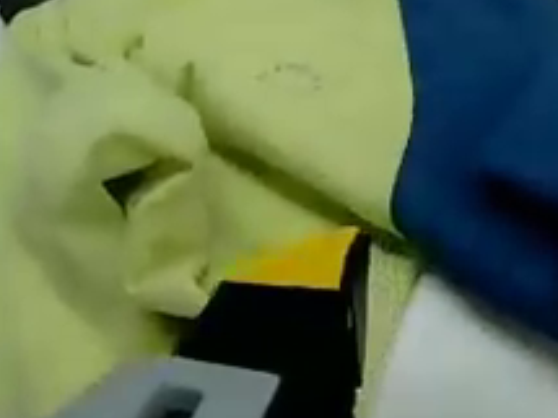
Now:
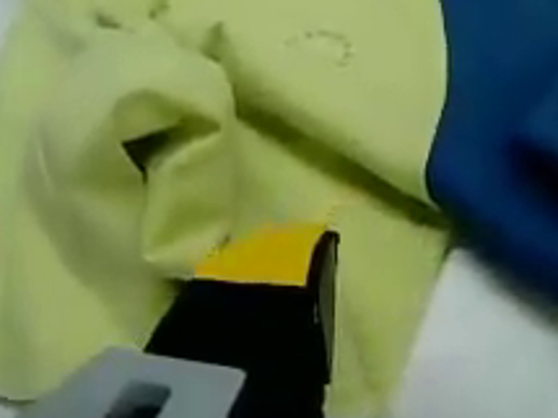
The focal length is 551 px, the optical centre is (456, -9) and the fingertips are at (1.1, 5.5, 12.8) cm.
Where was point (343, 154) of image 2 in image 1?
[313, 187]
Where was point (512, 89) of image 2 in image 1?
[474, 117]
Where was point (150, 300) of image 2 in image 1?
[140, 329]
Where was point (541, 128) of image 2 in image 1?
[502, 155]
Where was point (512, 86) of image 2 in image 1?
[474, 115]
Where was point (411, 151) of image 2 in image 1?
[377, 182]
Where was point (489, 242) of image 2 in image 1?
[457, 267]
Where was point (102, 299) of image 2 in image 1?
[94, 329]
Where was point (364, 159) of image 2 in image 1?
[333, 191]
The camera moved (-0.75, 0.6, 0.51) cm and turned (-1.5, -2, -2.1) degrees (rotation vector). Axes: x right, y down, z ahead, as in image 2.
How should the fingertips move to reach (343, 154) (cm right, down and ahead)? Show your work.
Match in image 1: (313, 187)
Lens distortion: too large to triangulate
Depth by eye: about 17.2 cm
Right of the camera: about -3.7 cm
Down from the camera: about 5.3 cm
Offset = (right, down, depth) - fingertips = (-3.7, 5.3, 17.2) - (1.1, 5.5, 12.8) = (-4.8, -0.2, 4.4) cm
Between the fingers? no
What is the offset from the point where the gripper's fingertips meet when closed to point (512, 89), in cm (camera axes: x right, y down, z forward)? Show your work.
Match in image 1: (474, 117)
Lens distortion: small
Without the rotation = (474, 117) rotated by (1.5, 2, 2.1) degrees = (489, 103)
Disparity in x = 489 - 512 = -23 px
Pixels from centre = 489 - 456 = 33 px
Depth = (focal length * move right - pixels from centre * move ahead) / disparity = (551 * (-0.75) - 33 * 0.51) / (-23) = (-413.25 - 16.83) / (-23) = -430.08 / (-23) = 18.7 cm
Right of the camera = (x - centre x) * depth / focal length = (512 - 456) * 18.7 / 551 = 1.9 cm
Down from the camera = (y - centre y) * depth / focal length = (89 - (-9)) * 18.7 / 551 = 3.3 cm
Offset = (right, down, depth) - fingertips = (1.9, 3.3, 18.7) - (1.1, 5.5, 12.8) = (0.8, -2.2, 5.9) cm
Between the fingers? no
